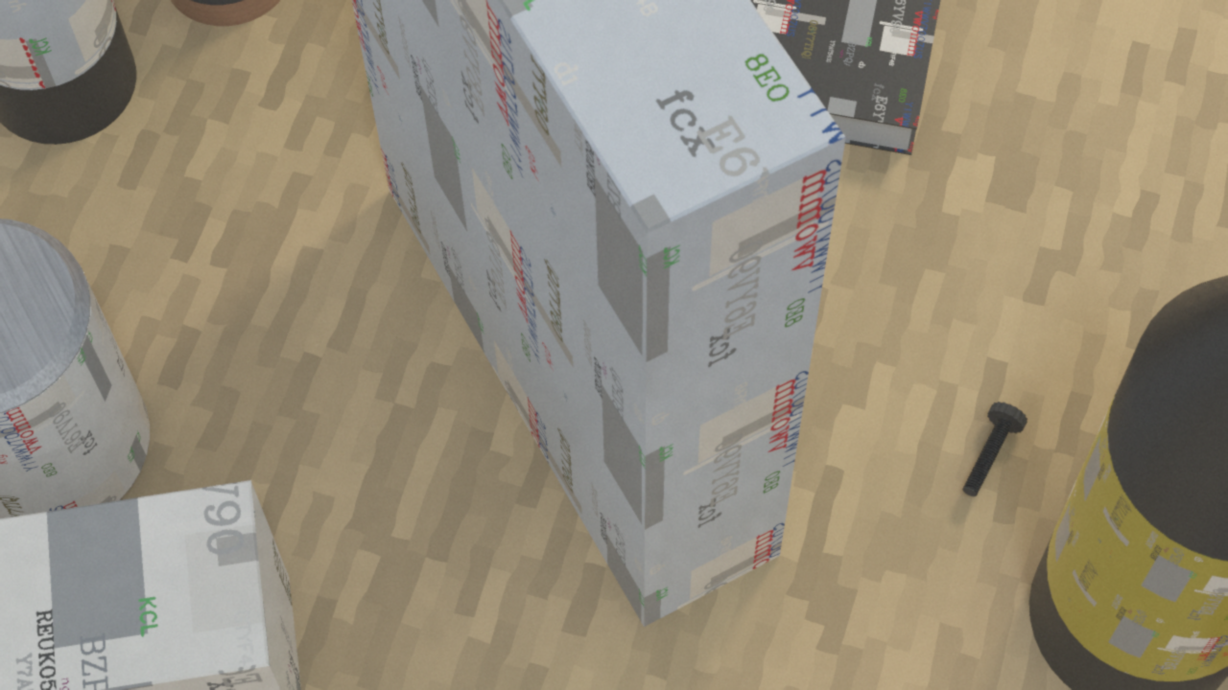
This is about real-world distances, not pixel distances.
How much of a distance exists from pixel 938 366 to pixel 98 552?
0.320 metres

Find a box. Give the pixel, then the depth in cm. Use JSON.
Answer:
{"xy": [625, 251], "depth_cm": 57.2}

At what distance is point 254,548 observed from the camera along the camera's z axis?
71.9cm

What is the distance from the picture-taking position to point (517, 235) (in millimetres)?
689

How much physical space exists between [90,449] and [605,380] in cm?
21.2

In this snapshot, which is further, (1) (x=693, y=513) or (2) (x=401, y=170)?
(2) (x=401, y=170)

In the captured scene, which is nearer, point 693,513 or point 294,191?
point 693,513

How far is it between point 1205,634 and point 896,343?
188 millimetres

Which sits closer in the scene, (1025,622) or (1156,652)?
(1156,652)

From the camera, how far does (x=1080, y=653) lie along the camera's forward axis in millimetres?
761

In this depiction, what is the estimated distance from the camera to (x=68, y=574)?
71.5 centimetres

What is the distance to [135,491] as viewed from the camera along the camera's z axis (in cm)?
82.7

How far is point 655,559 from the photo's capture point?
746 millimetres

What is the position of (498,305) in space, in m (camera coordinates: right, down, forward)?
(-0.040, -0.014, 0.775)

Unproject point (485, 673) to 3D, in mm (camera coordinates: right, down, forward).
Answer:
(-45, 116, 795)

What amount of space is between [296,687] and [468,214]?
0.176 metres

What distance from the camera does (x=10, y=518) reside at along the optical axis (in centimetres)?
72.4

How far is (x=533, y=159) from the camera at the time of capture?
0.620 metres
